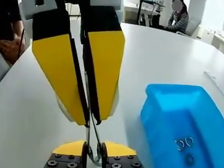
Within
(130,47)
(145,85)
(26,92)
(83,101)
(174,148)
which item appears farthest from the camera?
(130,47)

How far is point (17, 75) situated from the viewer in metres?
0.221

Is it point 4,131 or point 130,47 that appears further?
point 130,47

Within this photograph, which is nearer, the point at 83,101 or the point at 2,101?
the point at 83,101

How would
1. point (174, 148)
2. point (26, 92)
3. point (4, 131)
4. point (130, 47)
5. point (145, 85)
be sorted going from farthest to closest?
point (130, 47) > point (145, 85) > point (26, 92) > point (4, 131) > point (174, 148)

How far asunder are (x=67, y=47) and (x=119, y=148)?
0.083 metres

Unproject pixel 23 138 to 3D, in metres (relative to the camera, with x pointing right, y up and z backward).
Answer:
(-0.112, -0.072, -0.130)

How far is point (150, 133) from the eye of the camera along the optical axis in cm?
15.9

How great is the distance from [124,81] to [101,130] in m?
0.118

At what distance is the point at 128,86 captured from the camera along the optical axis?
9.77 inches

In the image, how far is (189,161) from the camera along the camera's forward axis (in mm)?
137

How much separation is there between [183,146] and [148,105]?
86 mm

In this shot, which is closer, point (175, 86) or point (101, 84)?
point (101, 84)

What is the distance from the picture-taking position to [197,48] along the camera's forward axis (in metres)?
0.583

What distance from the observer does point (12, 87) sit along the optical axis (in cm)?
19.3

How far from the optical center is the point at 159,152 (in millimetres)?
129

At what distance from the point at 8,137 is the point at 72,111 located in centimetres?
14.6

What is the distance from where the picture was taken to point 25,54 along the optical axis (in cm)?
29.1

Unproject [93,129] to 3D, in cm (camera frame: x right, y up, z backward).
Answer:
(-2.4, -6.1, -16.5)

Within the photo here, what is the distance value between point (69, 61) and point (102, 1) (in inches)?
1.92

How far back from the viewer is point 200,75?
0.339 metres

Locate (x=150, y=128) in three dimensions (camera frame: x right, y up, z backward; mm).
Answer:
(51, -57, -158)
